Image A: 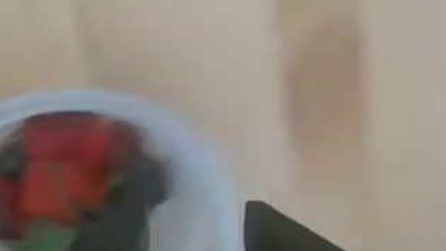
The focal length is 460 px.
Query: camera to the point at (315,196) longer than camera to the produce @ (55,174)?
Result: yes
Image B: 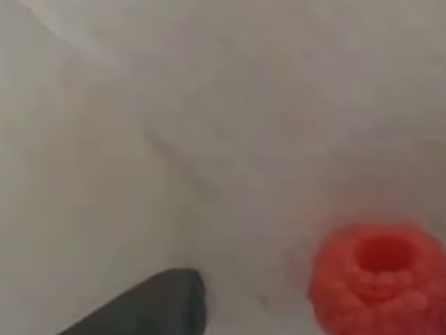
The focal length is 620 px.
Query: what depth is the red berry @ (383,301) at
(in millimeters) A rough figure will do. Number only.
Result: 83
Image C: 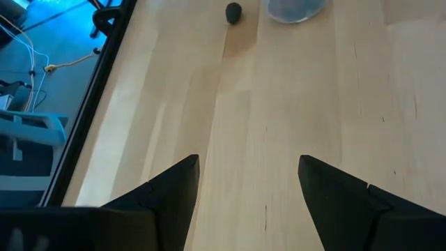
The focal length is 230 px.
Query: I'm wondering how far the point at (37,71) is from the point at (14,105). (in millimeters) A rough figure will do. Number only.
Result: 512
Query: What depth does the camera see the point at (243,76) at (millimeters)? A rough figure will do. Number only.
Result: 286
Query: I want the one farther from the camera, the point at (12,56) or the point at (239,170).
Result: point at (12,56)
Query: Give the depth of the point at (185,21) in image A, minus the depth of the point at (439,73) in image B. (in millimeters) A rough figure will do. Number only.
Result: 121
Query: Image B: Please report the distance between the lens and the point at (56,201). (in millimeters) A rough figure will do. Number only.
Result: 94
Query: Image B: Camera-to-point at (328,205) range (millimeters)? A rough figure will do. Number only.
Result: 95
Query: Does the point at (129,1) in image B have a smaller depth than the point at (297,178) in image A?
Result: yes
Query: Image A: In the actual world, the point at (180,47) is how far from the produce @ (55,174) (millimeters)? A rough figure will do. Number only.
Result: 81
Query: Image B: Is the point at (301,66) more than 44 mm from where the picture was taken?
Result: yes
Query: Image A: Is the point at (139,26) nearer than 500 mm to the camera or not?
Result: yes
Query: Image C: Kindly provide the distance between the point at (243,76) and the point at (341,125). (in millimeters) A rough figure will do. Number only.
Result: 130
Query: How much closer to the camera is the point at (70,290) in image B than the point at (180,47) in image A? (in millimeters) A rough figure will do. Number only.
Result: 116
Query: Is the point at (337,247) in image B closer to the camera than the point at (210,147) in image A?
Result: yes
